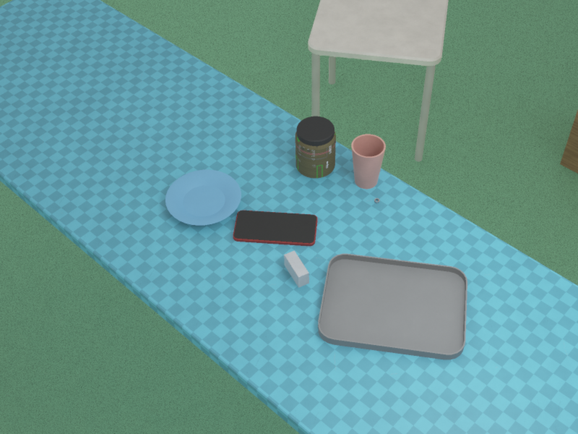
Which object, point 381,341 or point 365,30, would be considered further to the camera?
point 365,30

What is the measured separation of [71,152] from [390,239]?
2.278 feet

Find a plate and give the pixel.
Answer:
(203, 197)

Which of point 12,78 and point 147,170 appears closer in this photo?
point 147,170

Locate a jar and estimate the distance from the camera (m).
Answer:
[315, 147], 1.537 m

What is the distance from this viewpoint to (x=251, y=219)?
5.004ft

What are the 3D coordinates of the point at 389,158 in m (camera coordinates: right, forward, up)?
(0.366, 2.913, 0.215)

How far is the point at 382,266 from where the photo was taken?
1449 millimetres

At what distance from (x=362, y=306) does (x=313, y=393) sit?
7.43 inches

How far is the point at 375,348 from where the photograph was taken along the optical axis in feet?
4.37

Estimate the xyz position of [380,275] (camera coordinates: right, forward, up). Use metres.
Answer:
(0.165, 1.435, -0.106)

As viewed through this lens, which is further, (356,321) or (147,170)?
(147,170)

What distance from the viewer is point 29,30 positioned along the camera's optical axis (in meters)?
1.96

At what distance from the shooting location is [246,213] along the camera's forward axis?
5.041ft

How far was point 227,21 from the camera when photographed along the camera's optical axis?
3.50m

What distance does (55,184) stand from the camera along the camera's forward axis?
1.61 m

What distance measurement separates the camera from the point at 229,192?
1.57 meters

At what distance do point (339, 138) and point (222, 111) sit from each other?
1287 millimetres

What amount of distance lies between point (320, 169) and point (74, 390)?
116.7cm
